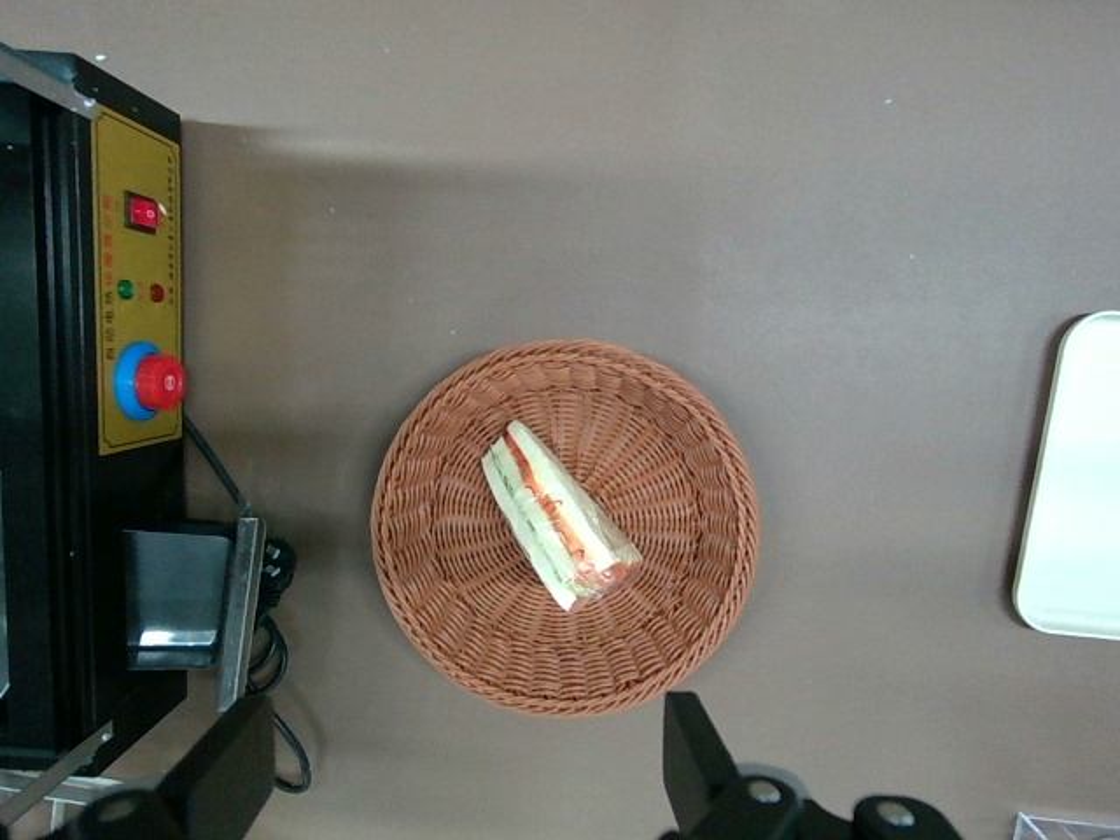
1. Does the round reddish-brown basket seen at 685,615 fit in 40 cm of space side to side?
yes
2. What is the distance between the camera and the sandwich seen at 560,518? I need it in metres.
0.465 m
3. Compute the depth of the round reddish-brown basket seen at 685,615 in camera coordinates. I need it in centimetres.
54.3 cm
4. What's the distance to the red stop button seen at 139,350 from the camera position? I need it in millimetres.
484 mm
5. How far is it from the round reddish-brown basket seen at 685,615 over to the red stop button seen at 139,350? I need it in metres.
0.455 m
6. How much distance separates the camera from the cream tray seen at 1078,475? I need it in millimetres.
547 mm
